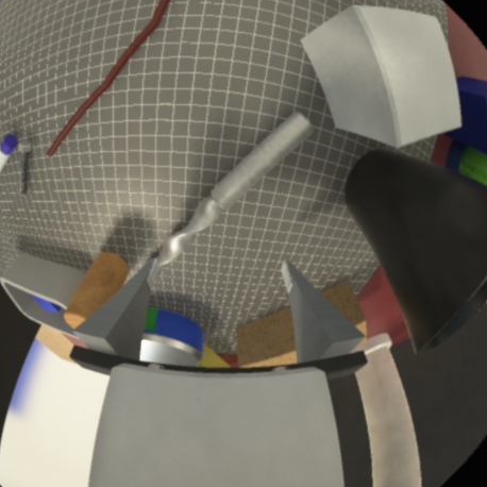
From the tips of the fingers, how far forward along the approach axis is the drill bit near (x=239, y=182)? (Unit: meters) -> 0.012 meters
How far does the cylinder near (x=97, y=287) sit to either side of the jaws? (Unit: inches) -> Left by 3.0 inches
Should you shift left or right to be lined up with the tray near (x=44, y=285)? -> Left
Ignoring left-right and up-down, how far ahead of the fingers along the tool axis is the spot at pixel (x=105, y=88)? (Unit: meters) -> 0.020 meters
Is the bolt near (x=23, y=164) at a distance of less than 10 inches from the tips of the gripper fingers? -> Yes
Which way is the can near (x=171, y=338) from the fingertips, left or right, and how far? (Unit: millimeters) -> Left by 39 millimeters
